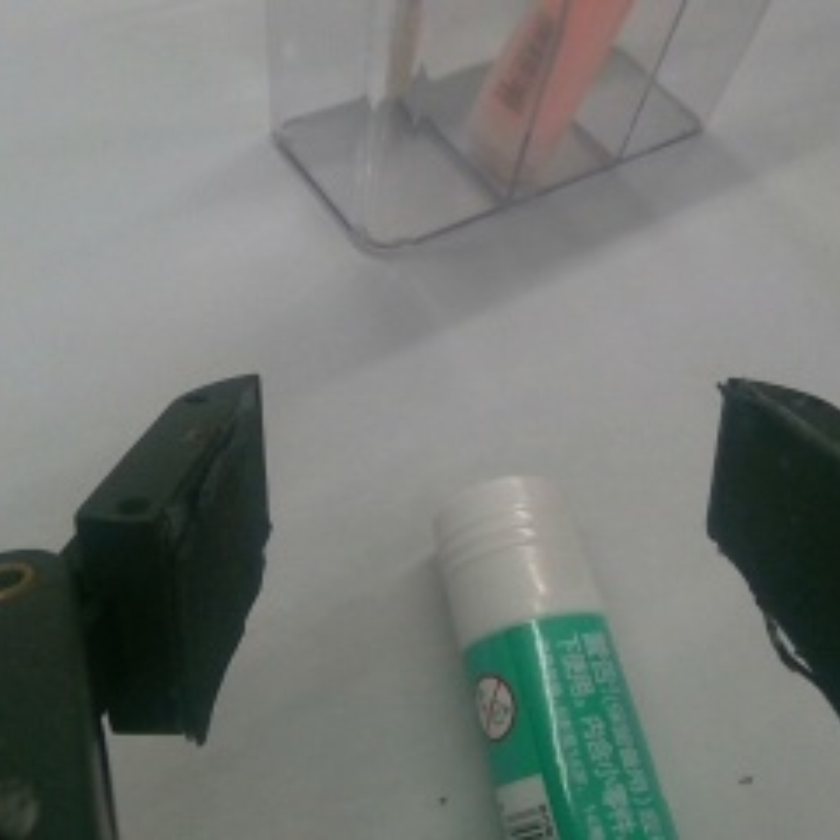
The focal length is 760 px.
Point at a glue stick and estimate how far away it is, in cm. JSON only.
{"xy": [554, 708], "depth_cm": 11.5}
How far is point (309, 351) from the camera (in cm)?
17.6
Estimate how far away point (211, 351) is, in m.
0.173
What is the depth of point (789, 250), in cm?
21.4
